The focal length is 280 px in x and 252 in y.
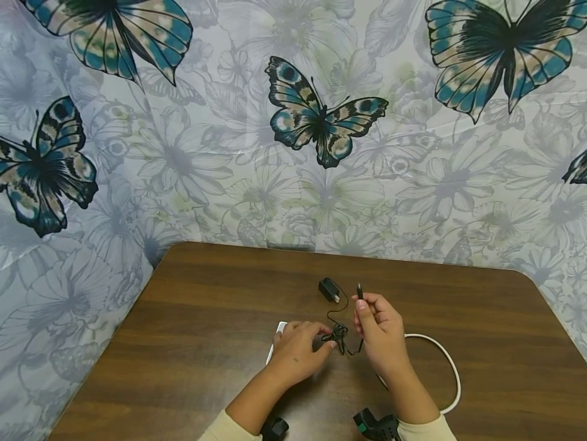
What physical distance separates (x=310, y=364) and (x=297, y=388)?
128 millimetres

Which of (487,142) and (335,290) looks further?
(335,290)

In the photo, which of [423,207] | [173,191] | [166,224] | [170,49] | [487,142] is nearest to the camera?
[170,49]

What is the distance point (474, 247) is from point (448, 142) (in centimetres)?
36.5

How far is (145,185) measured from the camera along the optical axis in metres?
0.684

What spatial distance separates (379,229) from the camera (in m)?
0.708

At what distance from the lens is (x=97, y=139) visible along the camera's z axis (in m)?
0.559

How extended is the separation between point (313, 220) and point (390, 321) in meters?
0.381

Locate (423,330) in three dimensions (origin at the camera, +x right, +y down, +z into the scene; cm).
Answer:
(28.9, 26.8, 60.8)

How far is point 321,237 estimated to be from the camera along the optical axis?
75.1cm

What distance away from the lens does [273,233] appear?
0.800 meters

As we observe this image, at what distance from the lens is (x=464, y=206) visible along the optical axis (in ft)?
2.091

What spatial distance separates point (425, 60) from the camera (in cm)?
43.6

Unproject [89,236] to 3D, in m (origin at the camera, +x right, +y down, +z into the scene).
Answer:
(-0.339, 0.029, 0.494)

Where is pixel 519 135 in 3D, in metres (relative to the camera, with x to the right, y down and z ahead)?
(0.431, -0.180, 0.512)

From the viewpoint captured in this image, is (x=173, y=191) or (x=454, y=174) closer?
(x=454, y=174)

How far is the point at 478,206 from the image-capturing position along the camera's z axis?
2.087 ft

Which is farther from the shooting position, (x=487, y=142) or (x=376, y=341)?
(x=487, y=142)

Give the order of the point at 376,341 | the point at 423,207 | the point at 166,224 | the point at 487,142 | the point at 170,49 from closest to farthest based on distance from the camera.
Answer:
the point at 376,341 → the point at 170,49 → the point at 487,142 → the point at 423,207 → the point at 166,224

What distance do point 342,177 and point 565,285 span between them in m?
0.605

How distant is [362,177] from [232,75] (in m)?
0.329

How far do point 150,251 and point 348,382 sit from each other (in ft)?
1.962

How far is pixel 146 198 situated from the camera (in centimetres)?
70.7
